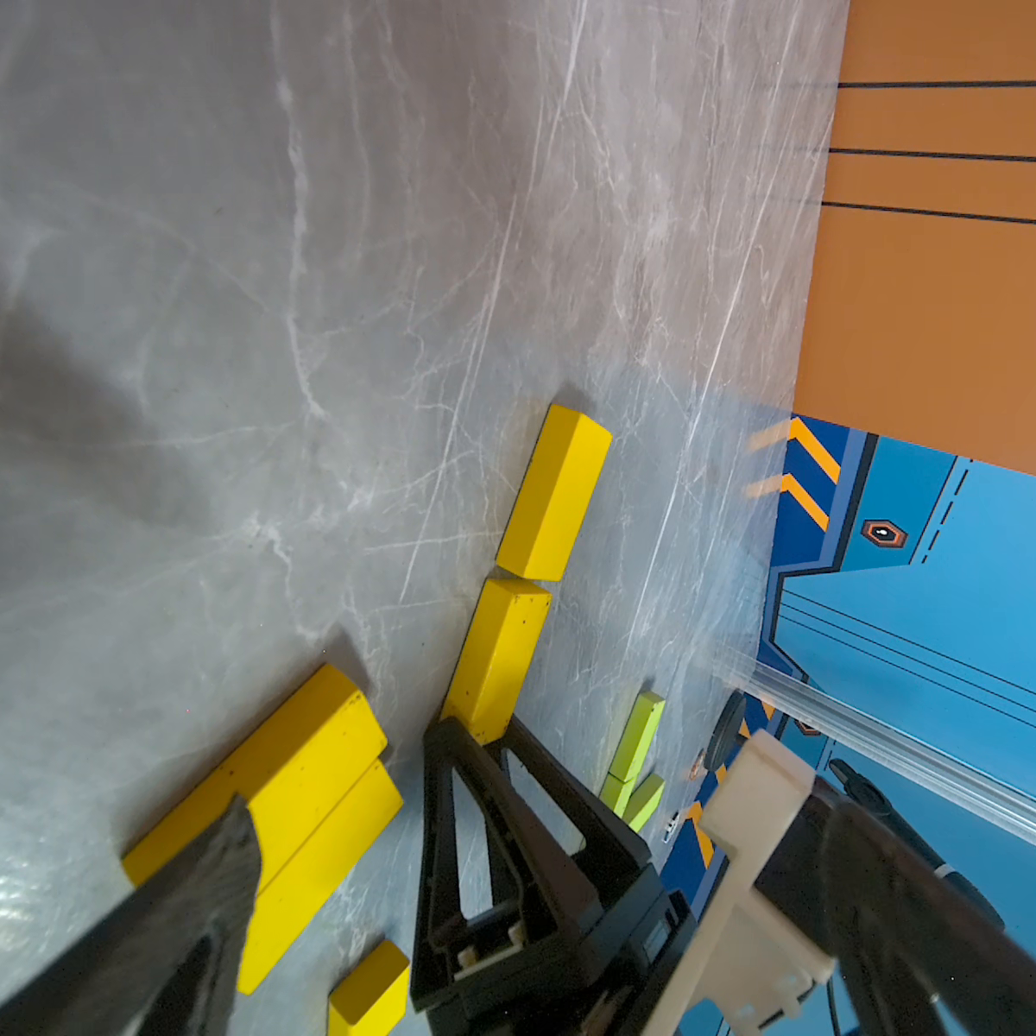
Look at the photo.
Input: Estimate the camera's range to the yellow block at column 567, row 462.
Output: 21.1 cm
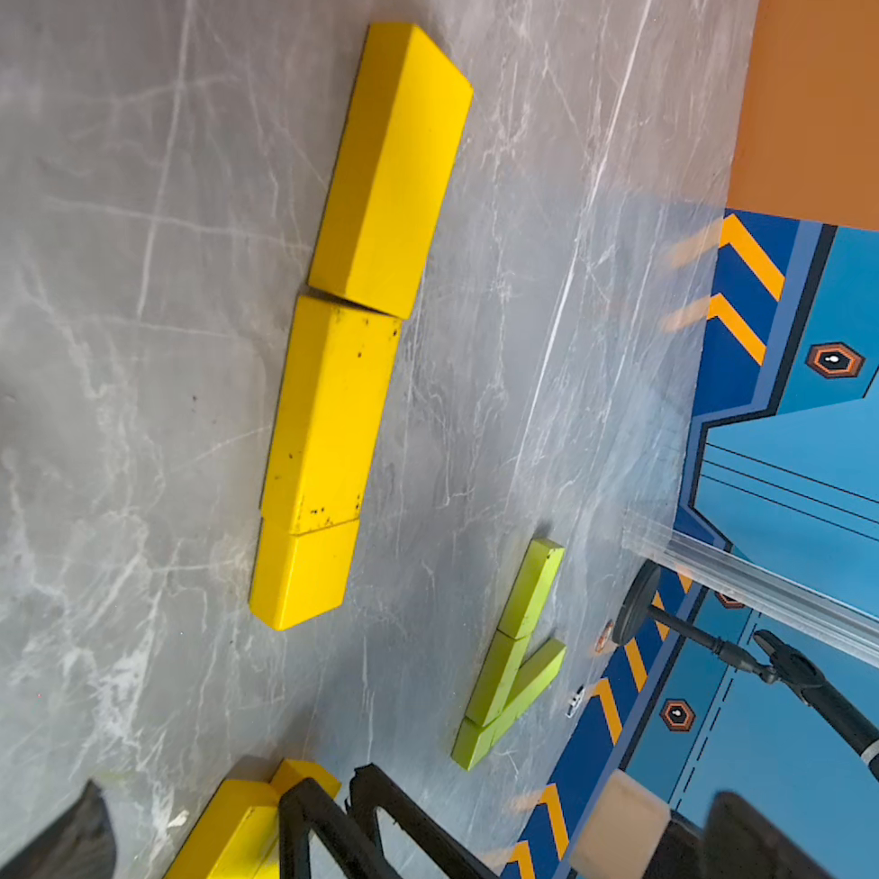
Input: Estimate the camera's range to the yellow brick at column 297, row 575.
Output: 17.7 cm
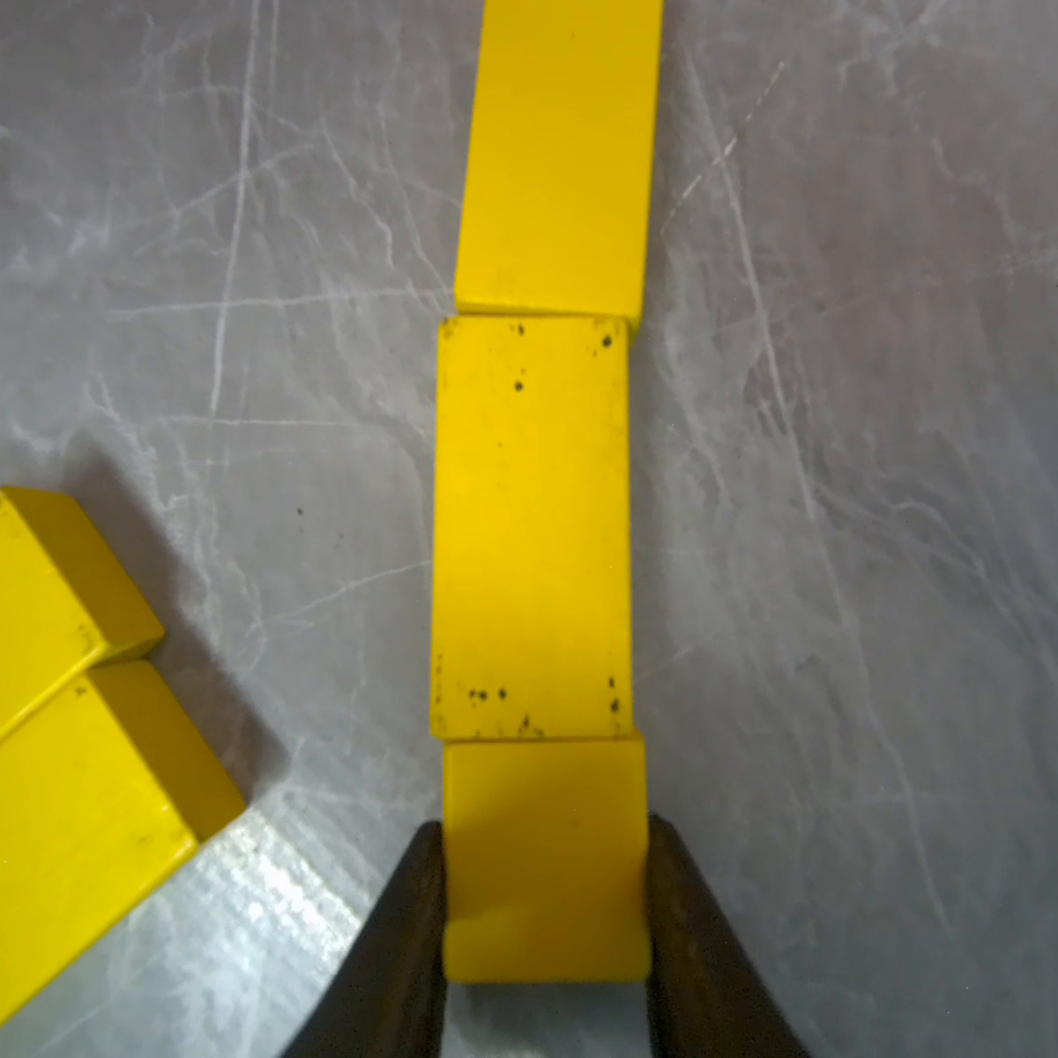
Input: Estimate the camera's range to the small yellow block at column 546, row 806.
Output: 8.7 cm
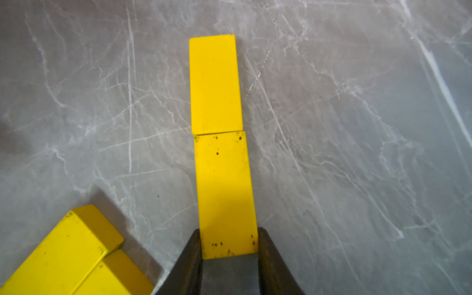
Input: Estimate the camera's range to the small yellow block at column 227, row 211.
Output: 8.9 cm
